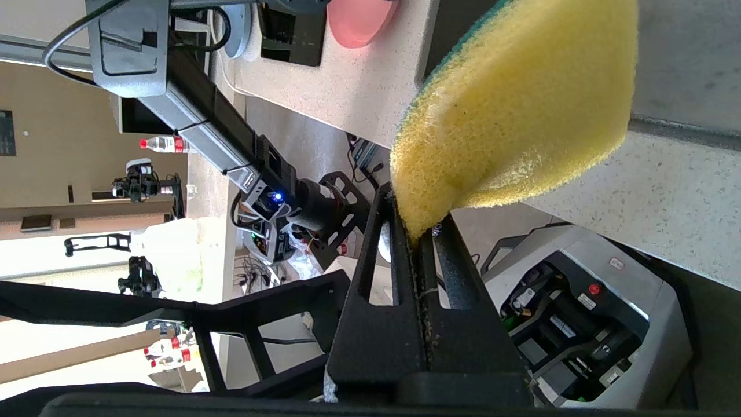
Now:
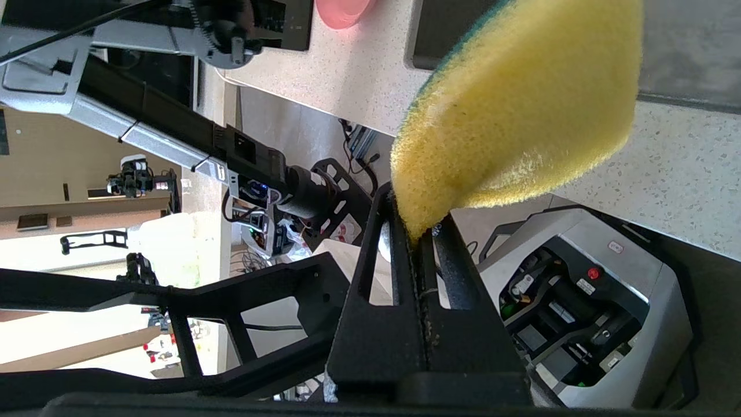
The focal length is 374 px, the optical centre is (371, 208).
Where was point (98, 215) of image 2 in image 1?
[101, 217]
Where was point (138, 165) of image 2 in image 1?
[143, 169]
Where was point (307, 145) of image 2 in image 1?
[311, 152]
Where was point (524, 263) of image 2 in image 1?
[525, 276]
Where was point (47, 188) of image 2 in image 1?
[51, 189]
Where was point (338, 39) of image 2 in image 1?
[350, 57]
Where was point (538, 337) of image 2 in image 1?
[539, 351]
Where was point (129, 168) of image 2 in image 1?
[134, 172]
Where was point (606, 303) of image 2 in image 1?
[607, 319]
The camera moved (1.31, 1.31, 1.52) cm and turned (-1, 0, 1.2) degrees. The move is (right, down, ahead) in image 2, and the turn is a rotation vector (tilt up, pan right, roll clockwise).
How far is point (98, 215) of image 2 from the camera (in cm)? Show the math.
Same point in image 1: (101, 217)
Lens distortion: small
Corrected for the turn = (101, 217) rotated by (1, 0, -1.2) degrees = (101, 216)
Disparity in x = 101 - 98 = 3 px, too small to triangulate
Depth ≈ 299.7 cm
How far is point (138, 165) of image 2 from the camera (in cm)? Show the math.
Same point in image 1: (143, 169)
Lens distortion: small
Corrected for the turn = (143, 169) rotated by (1, 0, -1.2) degrees = (142, 167)
Disparity in x = 142 - 138 = 4 px, too small to triangulate
Depth ≈ 223.0 cm
